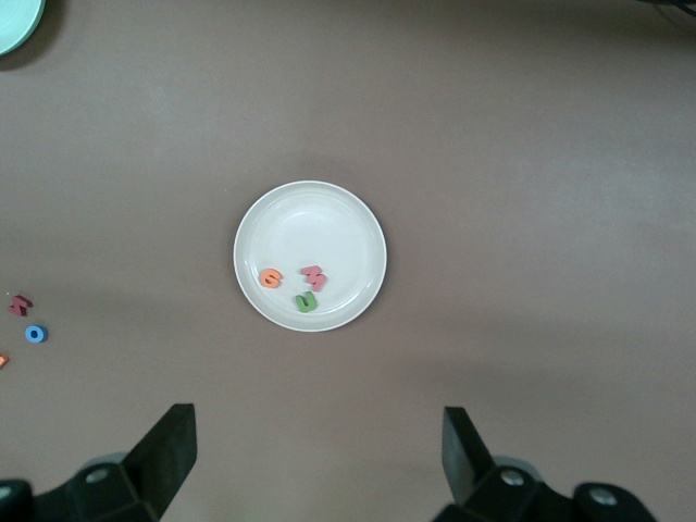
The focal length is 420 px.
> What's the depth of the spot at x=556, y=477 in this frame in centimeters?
about 61.2 cm
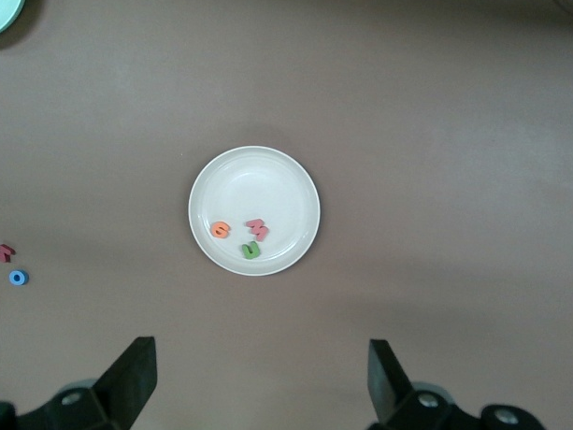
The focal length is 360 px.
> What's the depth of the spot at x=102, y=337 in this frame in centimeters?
about 60.6 cm
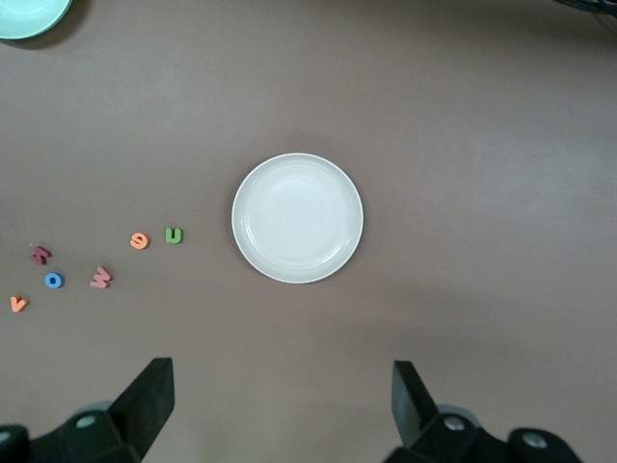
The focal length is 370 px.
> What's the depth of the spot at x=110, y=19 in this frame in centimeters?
about 54.5 cm
